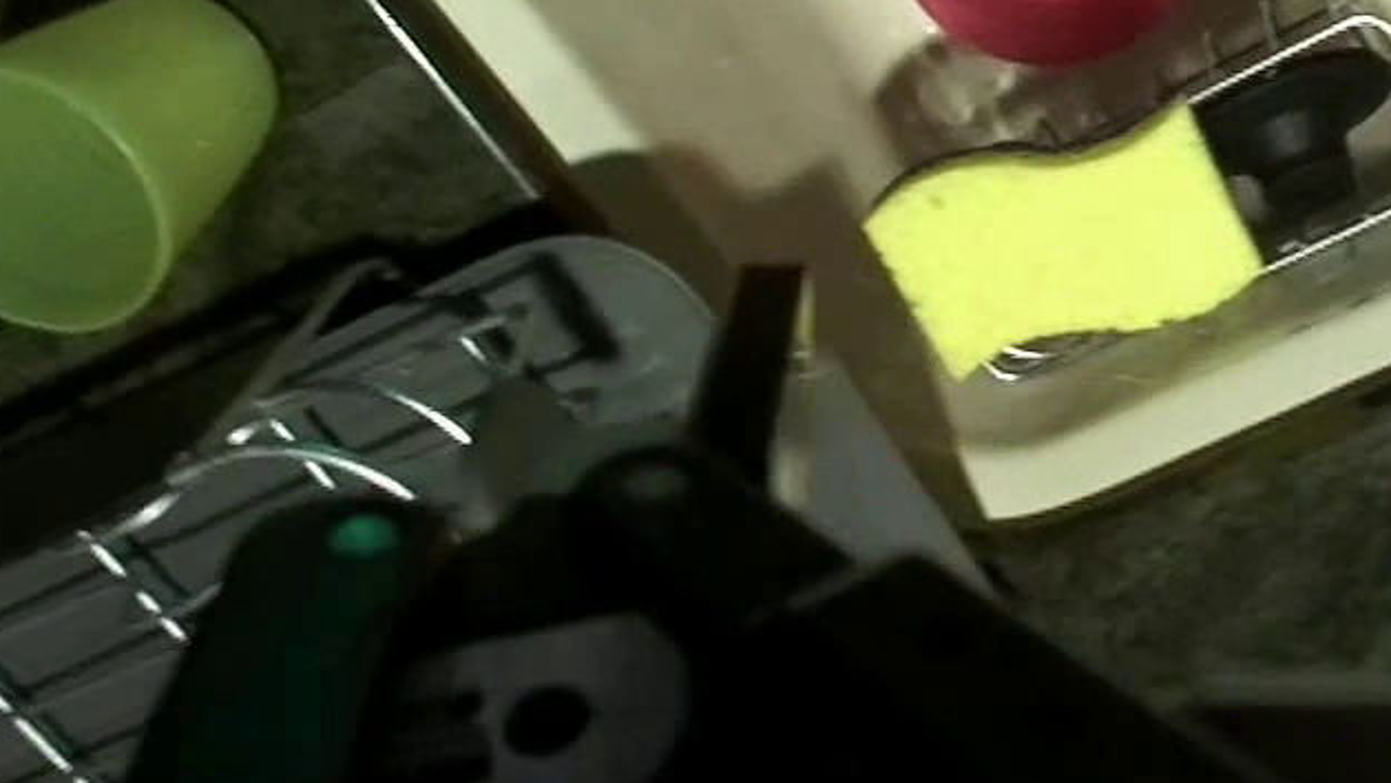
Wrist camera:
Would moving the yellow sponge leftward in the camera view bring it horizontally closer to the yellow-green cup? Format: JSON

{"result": "yes"}

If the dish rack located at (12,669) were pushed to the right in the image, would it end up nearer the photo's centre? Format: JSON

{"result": "yes"}

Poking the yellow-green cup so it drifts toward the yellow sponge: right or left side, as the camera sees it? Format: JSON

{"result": "left"}

